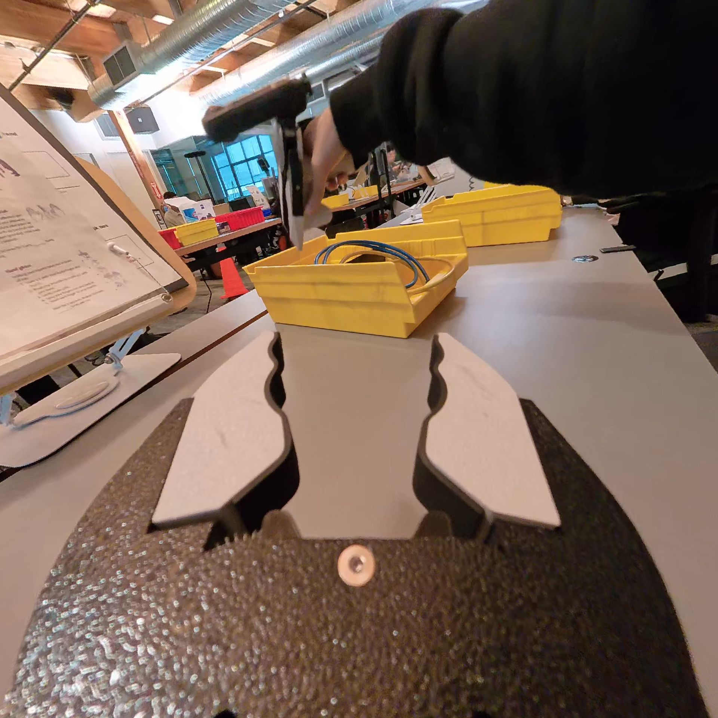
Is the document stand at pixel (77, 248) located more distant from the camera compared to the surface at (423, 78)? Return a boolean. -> True
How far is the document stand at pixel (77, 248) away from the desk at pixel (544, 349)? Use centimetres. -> 53.9 cm
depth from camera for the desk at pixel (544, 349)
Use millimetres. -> 310 mm
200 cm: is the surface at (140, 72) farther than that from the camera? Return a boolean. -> True
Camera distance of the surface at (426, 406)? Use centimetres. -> 27.3 cm
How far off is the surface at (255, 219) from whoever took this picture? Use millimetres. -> 2189 mm
